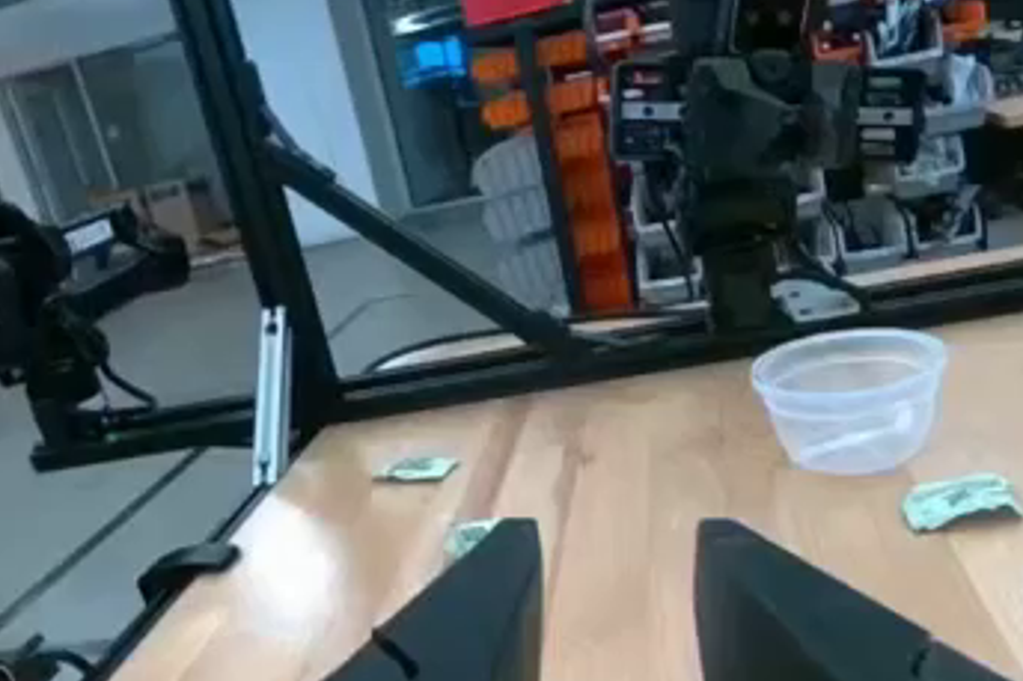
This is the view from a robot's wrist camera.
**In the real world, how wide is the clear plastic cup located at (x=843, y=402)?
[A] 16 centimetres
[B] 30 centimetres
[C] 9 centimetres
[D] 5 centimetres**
[C]

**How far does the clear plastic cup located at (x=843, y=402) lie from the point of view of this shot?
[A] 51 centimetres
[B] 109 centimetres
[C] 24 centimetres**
[A]

